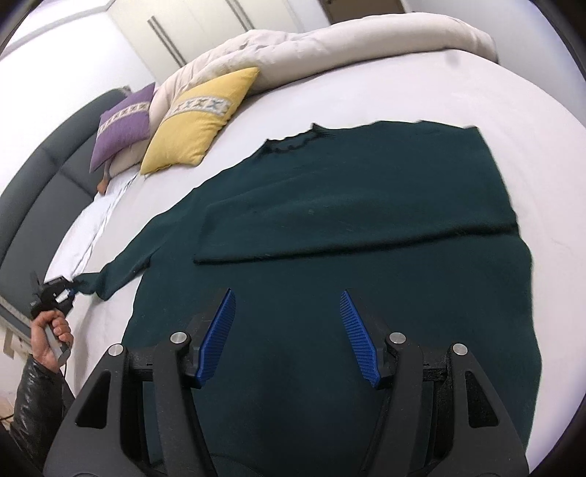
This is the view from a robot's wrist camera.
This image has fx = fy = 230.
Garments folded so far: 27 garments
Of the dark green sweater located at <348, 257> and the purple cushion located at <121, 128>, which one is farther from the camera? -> purple cushion
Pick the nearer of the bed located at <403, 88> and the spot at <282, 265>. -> spot at <282, 265>
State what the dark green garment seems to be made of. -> Soft knitted fabric
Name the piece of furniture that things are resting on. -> A bed with pale bedding
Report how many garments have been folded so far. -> So far, 27 garments have been folded.
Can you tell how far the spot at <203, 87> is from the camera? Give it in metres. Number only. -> 0.569
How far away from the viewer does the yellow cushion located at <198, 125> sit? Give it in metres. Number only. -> 0.520
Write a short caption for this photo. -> A robot's gripper reaches over a dark green long-sleeved top spread out on a bed, while a hand at the left holds a device near one sleeve.
